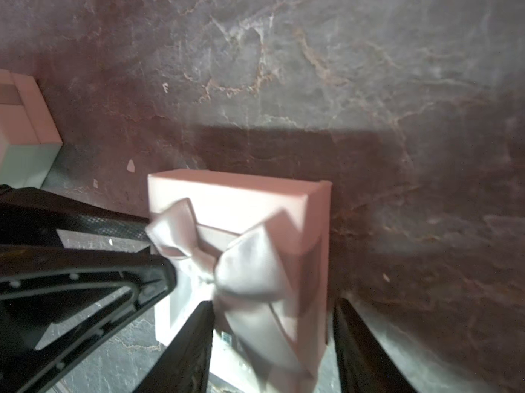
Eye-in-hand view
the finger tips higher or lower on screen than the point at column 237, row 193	Lower
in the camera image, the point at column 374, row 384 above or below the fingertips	Below
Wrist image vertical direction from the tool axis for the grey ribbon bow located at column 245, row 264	Up
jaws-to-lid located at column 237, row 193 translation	Left by 1.1 centimeters / up by 4.4 centimeters / forward by 1.1 centimeters
